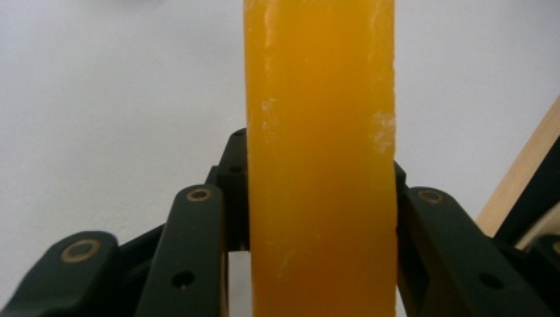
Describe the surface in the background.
It is a plain, pale grey or white surface.
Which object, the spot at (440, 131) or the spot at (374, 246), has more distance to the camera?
spot at (440, 131)
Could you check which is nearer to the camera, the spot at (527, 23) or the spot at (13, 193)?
spot at (13, 193)
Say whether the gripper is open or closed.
The gripper is partly open, with its jaws on either side of an object.
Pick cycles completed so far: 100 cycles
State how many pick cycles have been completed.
100 pick cycles have been completed so far.
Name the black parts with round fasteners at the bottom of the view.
The gripper's fingers
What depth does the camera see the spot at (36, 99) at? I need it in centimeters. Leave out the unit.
15.5
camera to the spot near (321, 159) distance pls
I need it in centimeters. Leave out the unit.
6.8
